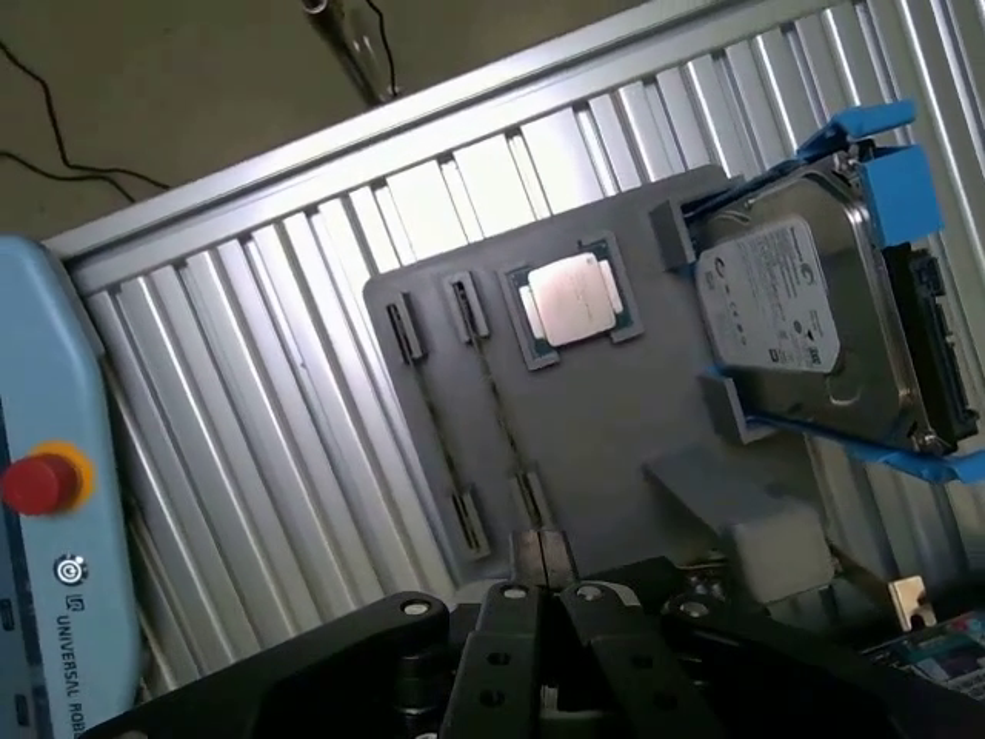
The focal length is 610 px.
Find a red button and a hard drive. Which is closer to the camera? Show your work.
Red button: pixel (42, 484), depth: about 28.9 cm
Hard drive: pixel (825, 322), depth: about 21.6 cm
Compare the depths: 21.6 < 28.9
Closer: hard drive
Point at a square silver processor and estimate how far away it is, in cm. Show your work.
Position in the image: (570, 296)
Edges: (527, 314), (615, 285)
Size in pixels = sqrt((615 - 527)^2 + (314 - 285)^2) = 93 px
Physical size: about 4.8 cm
Depth = focal length * physical size / size in pixels = 610 * 4.8 / 93 = 31.5 cm
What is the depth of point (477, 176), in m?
0.333
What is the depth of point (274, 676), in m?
0.082
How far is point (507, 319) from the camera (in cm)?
33.1
